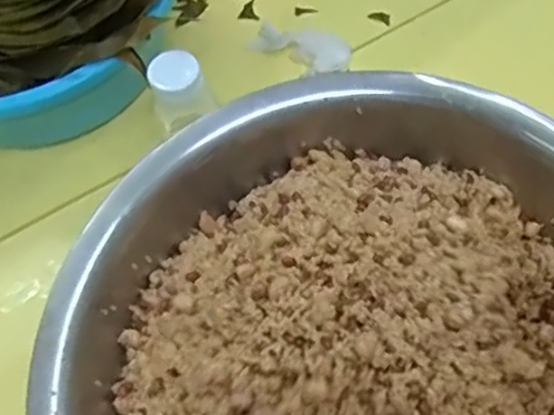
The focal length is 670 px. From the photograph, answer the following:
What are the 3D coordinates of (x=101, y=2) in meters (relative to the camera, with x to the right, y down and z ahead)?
(-0.147, -0.175, 0.588)

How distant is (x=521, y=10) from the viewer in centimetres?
72.0

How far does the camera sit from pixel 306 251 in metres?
0.428

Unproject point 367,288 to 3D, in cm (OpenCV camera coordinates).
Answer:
(5.2, 4.7, 38.5)

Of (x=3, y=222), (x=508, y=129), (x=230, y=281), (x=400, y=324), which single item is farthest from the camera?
(x=3, y=222)

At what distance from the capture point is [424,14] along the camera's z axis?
2.244ft

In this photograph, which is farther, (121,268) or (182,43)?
(182,43)

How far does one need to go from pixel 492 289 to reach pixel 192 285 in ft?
0.651

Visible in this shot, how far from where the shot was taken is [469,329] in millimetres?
391

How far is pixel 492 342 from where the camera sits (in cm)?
39.9

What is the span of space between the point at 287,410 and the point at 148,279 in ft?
0.536

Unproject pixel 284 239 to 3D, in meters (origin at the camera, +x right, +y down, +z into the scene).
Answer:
(0.005, 0.020, 0.440)

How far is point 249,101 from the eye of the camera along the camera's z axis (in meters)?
0.512

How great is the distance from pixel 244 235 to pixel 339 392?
140 mm

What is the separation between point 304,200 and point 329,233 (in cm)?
4.0

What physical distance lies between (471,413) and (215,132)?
0.266m

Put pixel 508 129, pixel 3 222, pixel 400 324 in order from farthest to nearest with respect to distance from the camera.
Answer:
pixel 3 222 > pixel 508 129 > pixel 400 324

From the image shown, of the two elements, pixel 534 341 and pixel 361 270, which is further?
pixel 534 341

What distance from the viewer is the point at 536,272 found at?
48.0cm

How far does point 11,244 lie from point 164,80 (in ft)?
0.834

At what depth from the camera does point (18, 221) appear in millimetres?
674

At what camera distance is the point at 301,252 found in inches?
16.91

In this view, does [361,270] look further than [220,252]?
No
